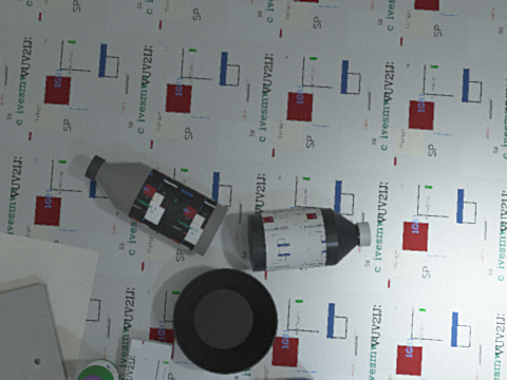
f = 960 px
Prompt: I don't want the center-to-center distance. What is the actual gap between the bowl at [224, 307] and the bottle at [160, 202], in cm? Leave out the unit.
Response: 2.0

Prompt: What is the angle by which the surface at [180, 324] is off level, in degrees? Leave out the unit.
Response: 63

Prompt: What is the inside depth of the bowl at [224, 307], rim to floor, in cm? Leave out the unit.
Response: 4.8

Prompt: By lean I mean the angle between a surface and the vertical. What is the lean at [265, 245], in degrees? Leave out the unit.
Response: 82

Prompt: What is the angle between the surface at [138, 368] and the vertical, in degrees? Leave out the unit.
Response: 90

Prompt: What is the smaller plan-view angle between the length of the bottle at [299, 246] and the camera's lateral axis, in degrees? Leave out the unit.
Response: 5

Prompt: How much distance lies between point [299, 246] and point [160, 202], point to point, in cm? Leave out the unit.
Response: 17.1

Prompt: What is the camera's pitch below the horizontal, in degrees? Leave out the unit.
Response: 84

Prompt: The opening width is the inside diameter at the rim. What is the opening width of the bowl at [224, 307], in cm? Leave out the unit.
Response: 12.1

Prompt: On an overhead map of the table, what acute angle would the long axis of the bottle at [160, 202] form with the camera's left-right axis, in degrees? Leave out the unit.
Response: 28

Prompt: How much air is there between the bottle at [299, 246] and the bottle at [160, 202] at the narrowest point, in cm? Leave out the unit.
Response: 2.4

